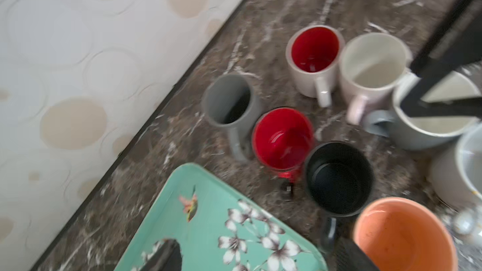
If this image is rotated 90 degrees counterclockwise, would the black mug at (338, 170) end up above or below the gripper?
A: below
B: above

B

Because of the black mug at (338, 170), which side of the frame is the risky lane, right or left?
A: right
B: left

A

